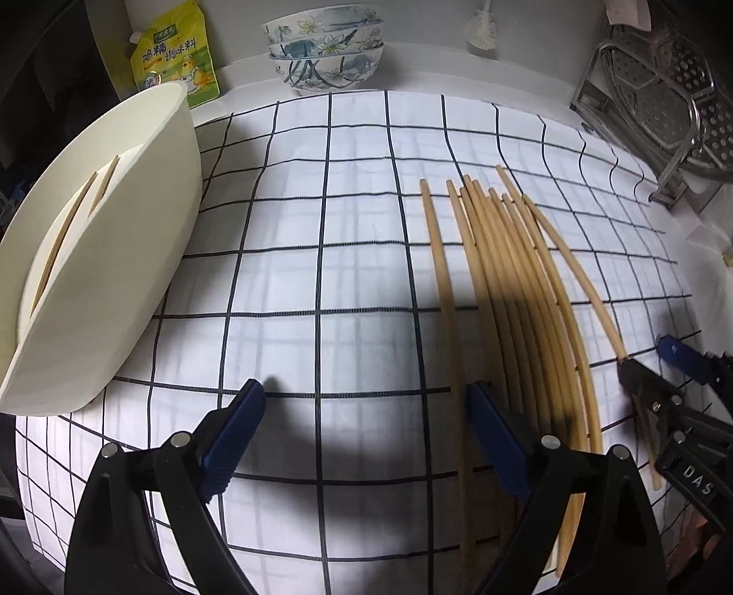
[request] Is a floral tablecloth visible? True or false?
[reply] False.
